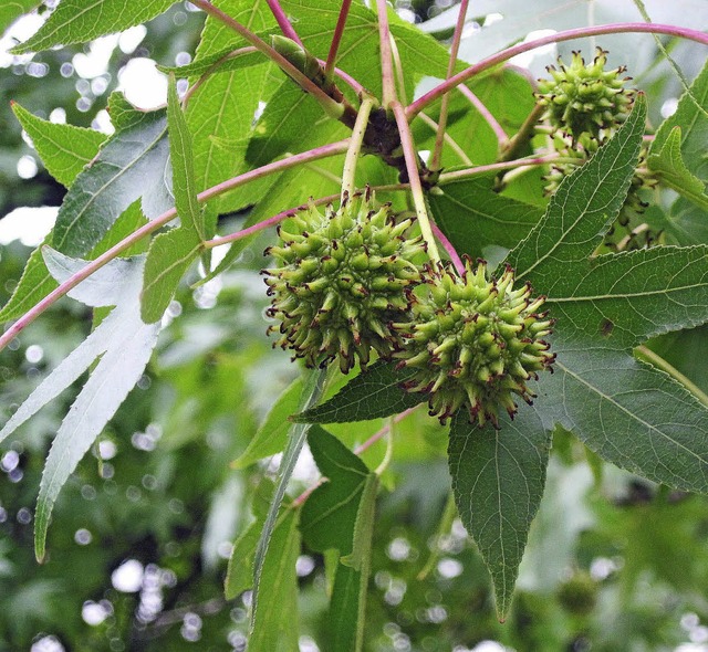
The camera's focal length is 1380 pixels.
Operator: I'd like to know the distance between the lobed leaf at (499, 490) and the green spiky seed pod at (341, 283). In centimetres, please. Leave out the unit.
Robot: 5.3
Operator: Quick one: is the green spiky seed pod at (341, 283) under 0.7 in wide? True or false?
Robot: false
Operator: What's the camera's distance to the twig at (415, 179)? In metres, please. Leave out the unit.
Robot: 0.293
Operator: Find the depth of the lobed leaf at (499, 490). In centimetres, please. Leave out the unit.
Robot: 27.8
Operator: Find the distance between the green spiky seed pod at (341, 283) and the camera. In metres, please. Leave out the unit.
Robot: 0.278
